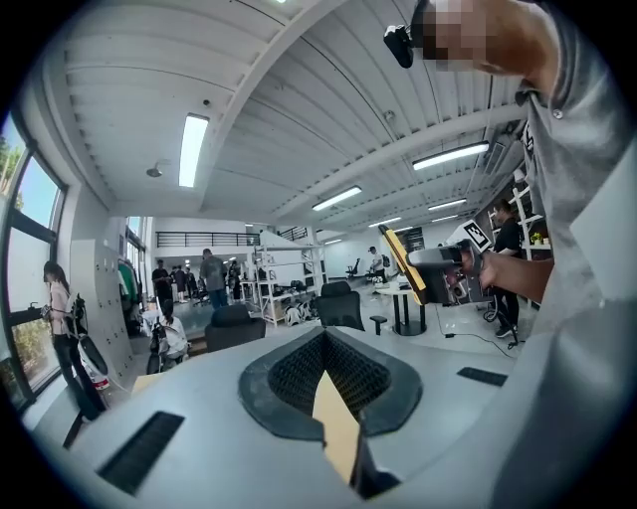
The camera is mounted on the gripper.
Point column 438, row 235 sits 4.86 m from the camera.
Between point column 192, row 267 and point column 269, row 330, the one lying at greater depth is point column 192, row 267.
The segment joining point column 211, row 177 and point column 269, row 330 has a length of 3.20 m.
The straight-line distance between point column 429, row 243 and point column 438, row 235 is 0.46 m.
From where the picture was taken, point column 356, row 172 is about 2.42 m away.
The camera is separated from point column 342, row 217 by 5.09 m.
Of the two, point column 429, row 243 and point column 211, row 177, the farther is point column 429, row 243.
